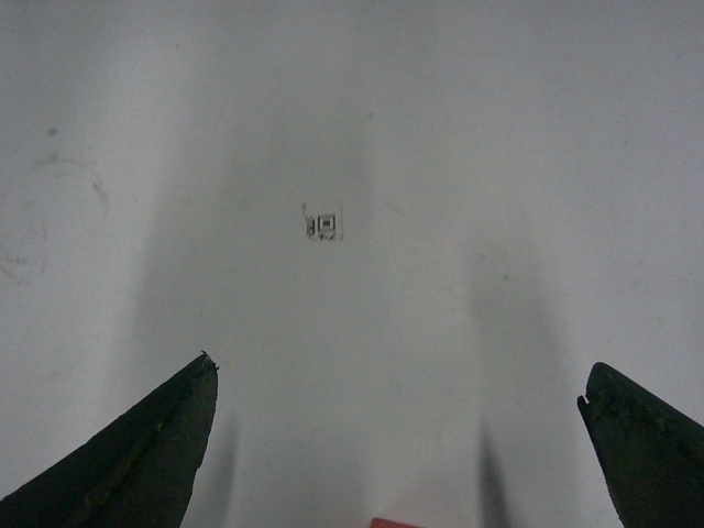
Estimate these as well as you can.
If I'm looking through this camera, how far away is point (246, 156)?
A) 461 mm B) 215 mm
B
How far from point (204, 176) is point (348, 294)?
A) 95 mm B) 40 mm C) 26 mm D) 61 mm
A
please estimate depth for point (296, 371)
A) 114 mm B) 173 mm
B
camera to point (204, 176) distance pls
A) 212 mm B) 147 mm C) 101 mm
A
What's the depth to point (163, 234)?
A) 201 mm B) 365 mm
A
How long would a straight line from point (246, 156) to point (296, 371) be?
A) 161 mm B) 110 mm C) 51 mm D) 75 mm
B
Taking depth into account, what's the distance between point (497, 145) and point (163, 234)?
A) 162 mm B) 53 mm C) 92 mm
A
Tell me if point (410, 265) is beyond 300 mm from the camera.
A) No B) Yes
A
